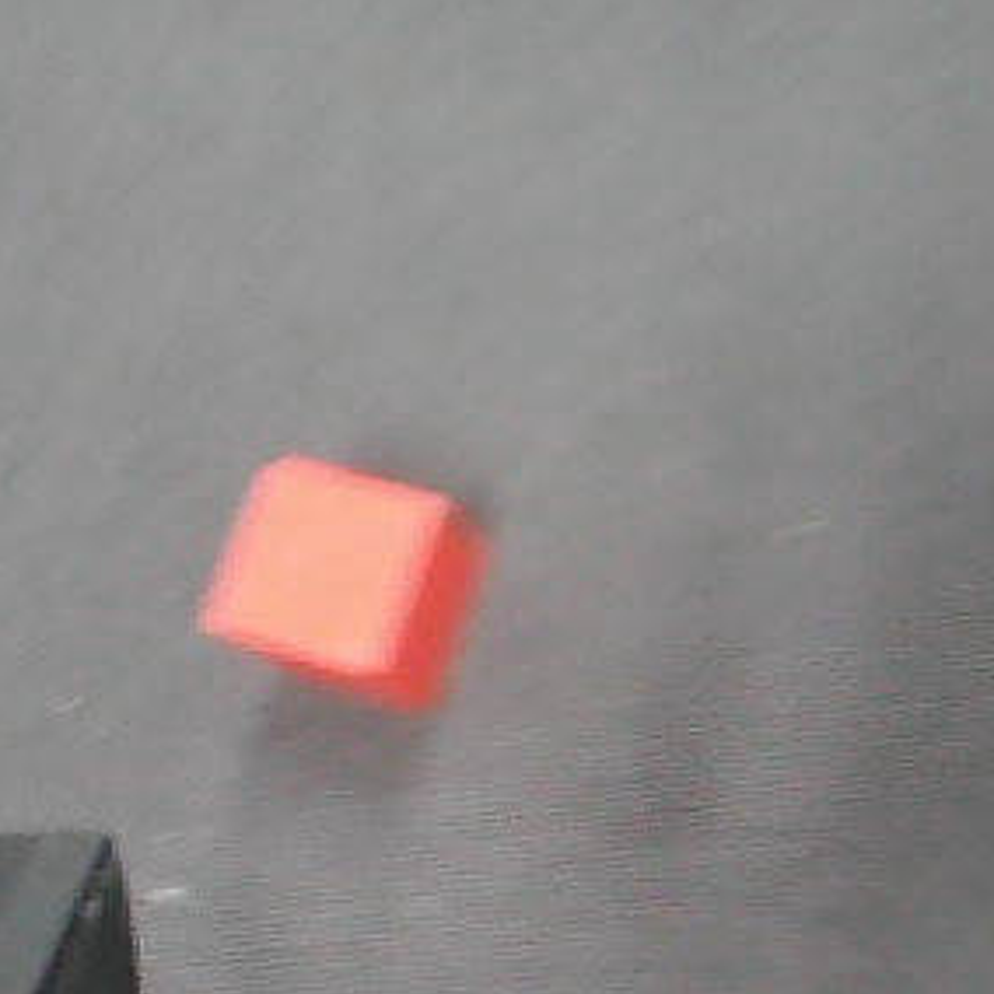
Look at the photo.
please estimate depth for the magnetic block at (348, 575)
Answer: about 0.316 metres
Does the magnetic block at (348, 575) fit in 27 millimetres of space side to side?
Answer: no
